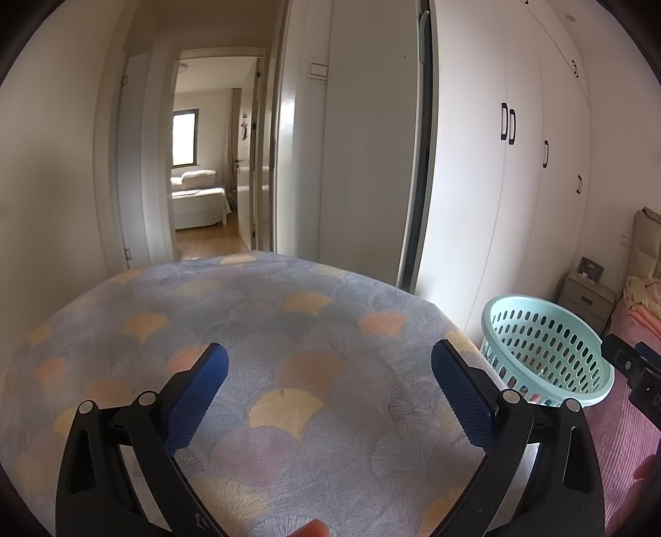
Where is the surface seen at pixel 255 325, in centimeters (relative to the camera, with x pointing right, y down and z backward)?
(-8.0, 5.5, -25.7)

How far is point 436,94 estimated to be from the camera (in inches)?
16.03

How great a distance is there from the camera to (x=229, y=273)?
34.2 centimetres

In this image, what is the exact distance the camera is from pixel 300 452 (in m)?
0.138

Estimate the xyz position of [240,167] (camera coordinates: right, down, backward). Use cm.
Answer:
(-103.9, -121.6, -262.2)

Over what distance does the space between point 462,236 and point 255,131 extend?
202.4 centimetres

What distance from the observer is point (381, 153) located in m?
0.613

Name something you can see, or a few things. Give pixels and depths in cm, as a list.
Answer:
- patterned cloth (265, 322): 26.1 cm
- open doorway (207, 165): 420.4 cm

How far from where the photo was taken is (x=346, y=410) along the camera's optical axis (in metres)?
0.172

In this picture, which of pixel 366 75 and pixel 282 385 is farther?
pixel 366 75

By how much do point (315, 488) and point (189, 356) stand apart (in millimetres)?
161

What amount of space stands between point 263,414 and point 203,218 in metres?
3.712

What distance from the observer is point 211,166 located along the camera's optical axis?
13.902ft

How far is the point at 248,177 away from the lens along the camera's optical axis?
227.9 centimetres

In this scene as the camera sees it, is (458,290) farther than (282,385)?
Yes

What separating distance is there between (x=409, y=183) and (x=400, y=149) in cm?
9.1

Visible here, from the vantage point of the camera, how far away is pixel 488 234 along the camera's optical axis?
0.681 metres

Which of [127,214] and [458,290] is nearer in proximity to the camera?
[458,290]
